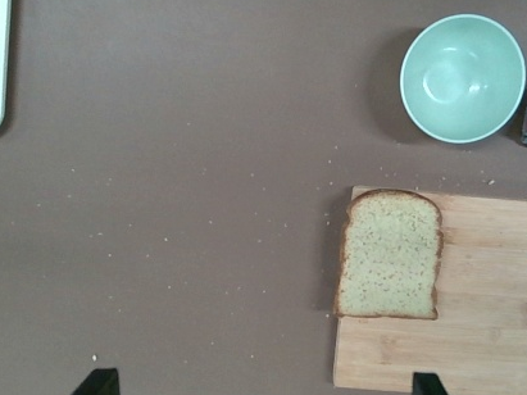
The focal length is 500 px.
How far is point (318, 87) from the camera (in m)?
0.524
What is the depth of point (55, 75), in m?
0.523
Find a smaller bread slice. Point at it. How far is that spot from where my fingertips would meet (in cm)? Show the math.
Where the fingertips would meet: pixel (270, 384), depth: about 16.4 cm
Smaller bread slice: pixel (393, 232), depth: about 52.4 cm
Forward = object depth - fingertip depth = 52.4 - 16.4 = 36.0 cm
Right of the fingertips: about 10.5 cm
Down from the fingertips: about -2.9 cm
Distance = sqrt(forward^2 + right^2 + down^2) = sqrt(36.0^2 + 10.5^2 + (-2.9)^2) = 37.6 cm
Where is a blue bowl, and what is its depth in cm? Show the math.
Location: (463, 66)
Edge pixels: (462, 14), (462, 142)
Apparent size = 142 - 14 = 128 px
True size: about 12.0 cm
Depth = focal length * true size / apparent size = 500 * 12.0 / 128 = 46.9 cm
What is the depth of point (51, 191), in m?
0.549
